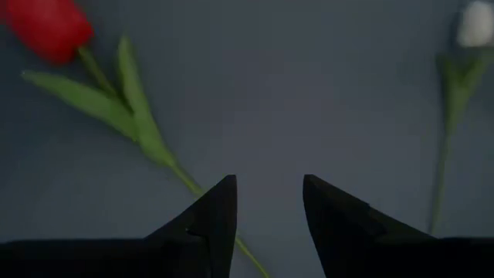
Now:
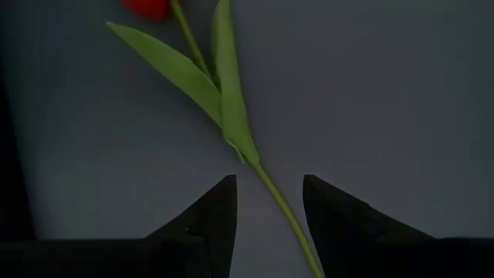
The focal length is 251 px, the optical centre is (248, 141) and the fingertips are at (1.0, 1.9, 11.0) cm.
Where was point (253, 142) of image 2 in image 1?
[169, 151]
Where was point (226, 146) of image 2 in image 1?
[144, 155]
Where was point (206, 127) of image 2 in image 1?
[120, 140]
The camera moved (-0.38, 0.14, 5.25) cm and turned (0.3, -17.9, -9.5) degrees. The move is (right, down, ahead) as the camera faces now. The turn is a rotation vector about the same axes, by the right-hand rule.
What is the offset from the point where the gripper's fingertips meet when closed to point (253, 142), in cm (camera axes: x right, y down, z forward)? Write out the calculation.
Same point in image 1: (169, 151)
Lens distortion: small
Corrected for the turn = (169, 151) rotated by (-0.3, 17.9, 9.5) degrees = (249, 146)
Shift in x = 249 - 253 = -4 px, too small to triangulate
Estimated depth ≈ 16.0 cm
Right of the camera = (x - centre x) * depth / focal length = (253 - 248) * 16.0 / 251 = 0.3 cm
Down from the camera = (y - centre y) * depth / focal length = (142 - 141) * 16.0 / 251 = 0.1 cm
Offset = (right, down, depth) - fingertips = (0.3, 0.1, 16.0) - (1.0, 1.9, 11.0) = (-0.7, -1.8, 5.0) cm
Between the fingers? no
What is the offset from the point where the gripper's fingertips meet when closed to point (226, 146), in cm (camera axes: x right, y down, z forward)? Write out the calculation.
Same point in image 1: (144, 155)
Lens distortion: small
Corrected for the turn = (144, 155) rotated by (-0.3, 17.9, 9.5) degrees = (227, 145)
Shift in x = 227 - 226 = 1 px, too small to triangulate
Estimated depth ≈ 16.2 cm
Right of the camera = (x - centre x) * depth / focal length = (226 - 248) * 16.2 / 251 = -1.4 cm
Down from the camera = (y - centre y) * depth / focal length = (146 - 141) * 16.2 / 251 = 0.3 cm
Offset = (right, down, depth) - fingertips = (-1.4, 0.3, 16.2) - (1.0, 1.9, 11.0) = (-2.4, -1.6, 5.2) cm
Between the fingers? no
